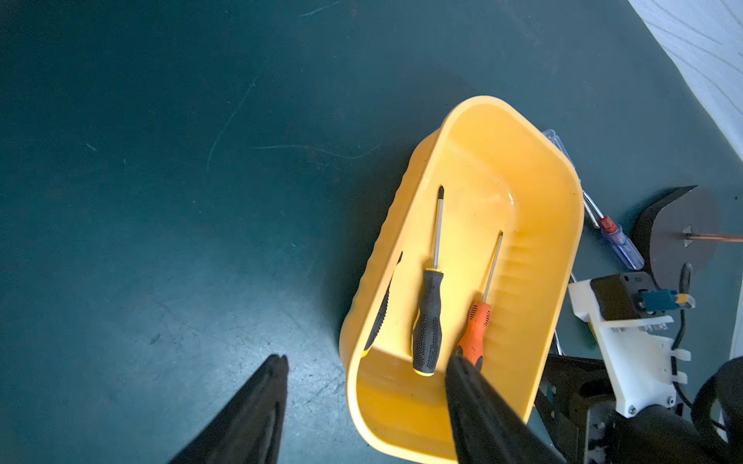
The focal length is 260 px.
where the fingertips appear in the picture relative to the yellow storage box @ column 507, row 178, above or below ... below
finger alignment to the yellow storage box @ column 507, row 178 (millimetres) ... right 141; up 10
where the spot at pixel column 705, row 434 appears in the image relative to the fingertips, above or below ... below
